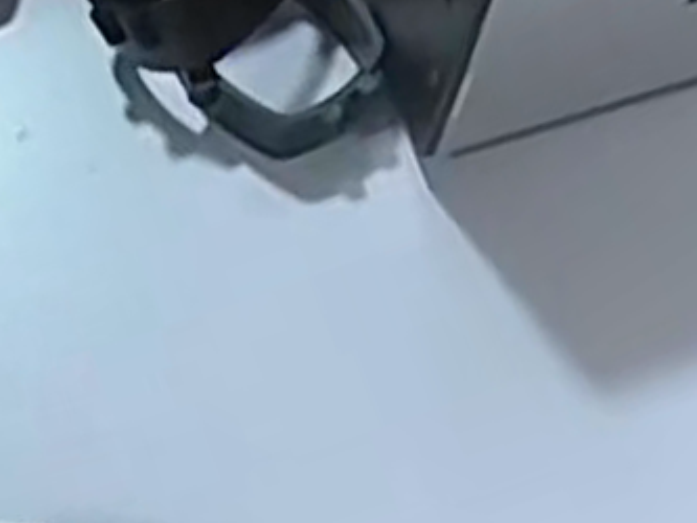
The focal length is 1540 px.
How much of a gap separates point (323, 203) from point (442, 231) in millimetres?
26

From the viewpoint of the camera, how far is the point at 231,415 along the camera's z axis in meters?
0.309

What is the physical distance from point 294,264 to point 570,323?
0.188ft

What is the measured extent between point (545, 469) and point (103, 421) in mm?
88

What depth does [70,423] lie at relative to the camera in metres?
0.305

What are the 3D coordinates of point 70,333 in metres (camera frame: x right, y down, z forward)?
(-0.057, 0.015, 0.313)

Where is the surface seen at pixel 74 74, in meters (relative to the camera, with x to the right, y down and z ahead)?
(-0.060, -0.041, 0.334)

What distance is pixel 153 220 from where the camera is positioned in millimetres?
324

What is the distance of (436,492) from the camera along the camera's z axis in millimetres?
309

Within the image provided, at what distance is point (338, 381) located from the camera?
0.315 metres

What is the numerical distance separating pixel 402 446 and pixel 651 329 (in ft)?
0.186

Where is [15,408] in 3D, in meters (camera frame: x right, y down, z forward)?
(-0.067, 0.030, 0.306)

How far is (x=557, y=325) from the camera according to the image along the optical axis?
32.3 cm

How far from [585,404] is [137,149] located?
107mm

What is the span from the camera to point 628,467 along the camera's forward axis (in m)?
0.312

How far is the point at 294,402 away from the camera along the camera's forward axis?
312 millimetres

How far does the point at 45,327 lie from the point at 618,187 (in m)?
0.124

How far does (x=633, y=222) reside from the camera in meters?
0.332
